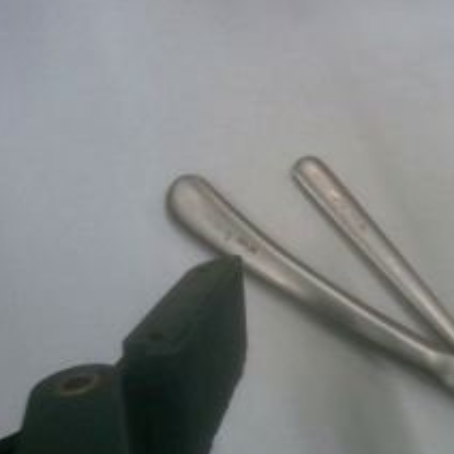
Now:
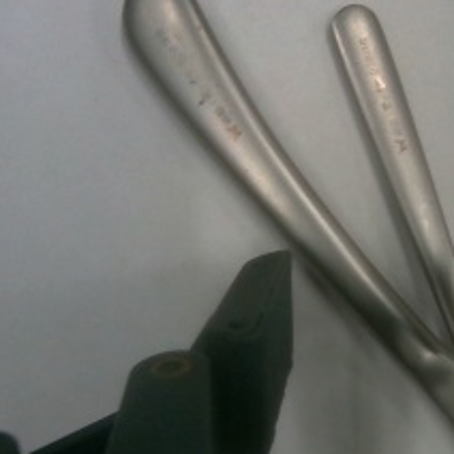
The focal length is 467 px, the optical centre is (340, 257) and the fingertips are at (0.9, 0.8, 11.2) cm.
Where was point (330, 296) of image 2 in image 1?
[343, 335]
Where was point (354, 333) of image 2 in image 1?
[363, 353]
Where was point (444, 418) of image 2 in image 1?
out of view
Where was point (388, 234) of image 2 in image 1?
[374, 286]
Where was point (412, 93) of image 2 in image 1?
[358, 195]
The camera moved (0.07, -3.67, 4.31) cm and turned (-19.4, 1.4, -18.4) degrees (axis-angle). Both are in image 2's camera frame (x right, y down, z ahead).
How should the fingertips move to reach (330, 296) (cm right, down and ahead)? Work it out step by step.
In image 1: (343, 335)
Lens distortion: small
Corrected for the turn = (343, 335) rotated by (19.4, -1.4, 18.4) degrees = (332, 173)
Shift in y = 173 - 296 = -123 px
Pixels from centre = 173 - 257 = -84 px
Depth = (focal length · move down - pixels from centre · move ahead) / shift = (467 · (-3.67) - (-84) · 4.31) / (-123) = (-1713.89 - (-362.04)) / (-123) = -1351.85 / (-123) = 11.0 cm
Right of the camera = (x - centre x) · depth / focal length = (330 - 340) · 11.0 / 467 = -0.2 cm
Down from the camera = (y - centre y) · depth / focal length = (296 - 257) · 11.0 / 467 = 0.9 cm
Offset = (right, down, depth) - fingertips = (-0.2, 0.9, 11.0) - (0.9, 0.8, 11.2) = (-1.1, 0.1, -0.2) cm
Between the fingers? yes
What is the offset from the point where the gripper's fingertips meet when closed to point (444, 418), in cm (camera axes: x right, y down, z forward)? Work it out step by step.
In image 1: out of view, so can't triangulate
Depth ≈ 12.4 cm
Right of the camera = (x - centre x) · depth / focal length = (444 - 340) · 12.4 / 467 = 2.8 cm
Down from the camera = (y - centre y) · depth / focal length = (418 - 257) · 12.4 / 467 = 4.3 cm
Offset = (right, down, depth) - fingertips = (2.8, 4.3, 12.4) - (0.9, 0.8, 11.2) = (1.9, 3.5, 1.2) cm
Between the fingers? no
